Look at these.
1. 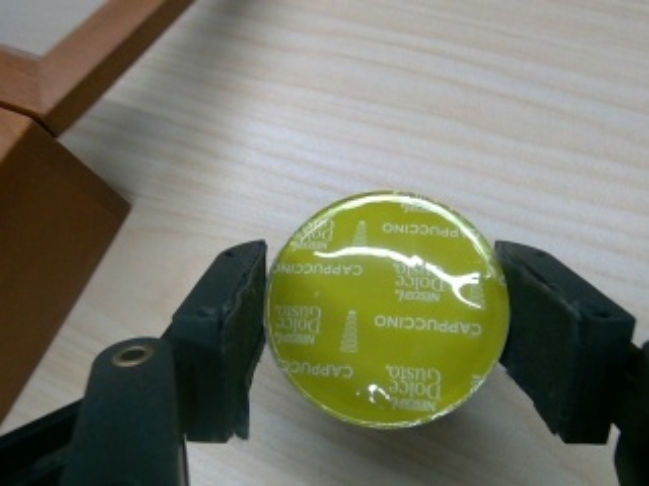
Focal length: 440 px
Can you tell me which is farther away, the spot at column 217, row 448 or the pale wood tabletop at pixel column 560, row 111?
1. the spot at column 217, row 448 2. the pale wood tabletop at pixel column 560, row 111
2
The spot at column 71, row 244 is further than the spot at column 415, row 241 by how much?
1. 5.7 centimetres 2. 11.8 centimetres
1
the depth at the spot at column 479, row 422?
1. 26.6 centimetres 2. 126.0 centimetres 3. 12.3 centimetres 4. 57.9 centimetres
3
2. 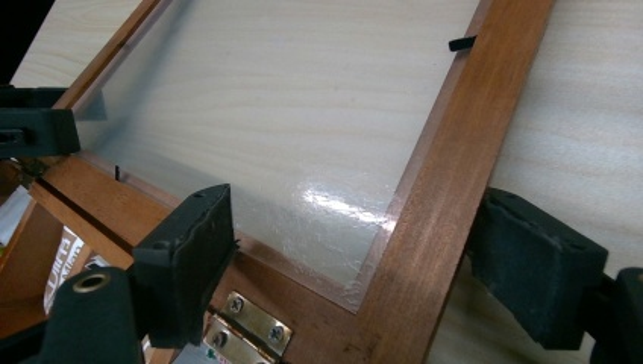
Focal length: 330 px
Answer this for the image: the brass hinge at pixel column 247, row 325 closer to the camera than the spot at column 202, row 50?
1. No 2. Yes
2
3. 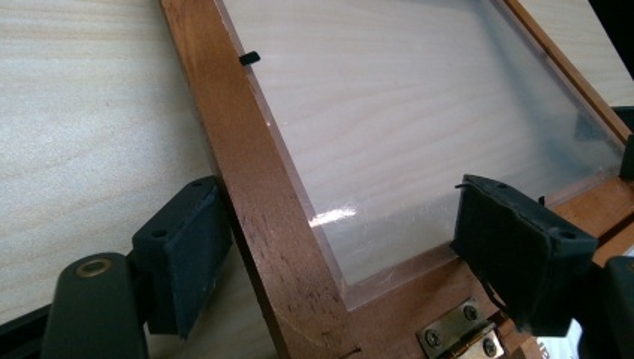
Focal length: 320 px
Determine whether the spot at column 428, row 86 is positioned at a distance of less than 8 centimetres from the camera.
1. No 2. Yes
1
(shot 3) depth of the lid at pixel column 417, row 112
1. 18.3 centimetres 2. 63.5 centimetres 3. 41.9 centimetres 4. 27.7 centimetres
1
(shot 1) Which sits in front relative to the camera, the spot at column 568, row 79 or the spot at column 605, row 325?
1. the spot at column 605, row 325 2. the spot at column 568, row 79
1
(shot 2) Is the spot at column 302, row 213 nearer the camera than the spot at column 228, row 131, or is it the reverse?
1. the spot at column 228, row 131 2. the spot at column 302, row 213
2
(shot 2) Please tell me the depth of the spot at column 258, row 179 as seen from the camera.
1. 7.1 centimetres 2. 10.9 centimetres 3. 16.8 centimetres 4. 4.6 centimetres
3
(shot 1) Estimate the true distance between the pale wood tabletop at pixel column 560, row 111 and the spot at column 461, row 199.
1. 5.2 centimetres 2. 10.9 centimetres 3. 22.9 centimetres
1
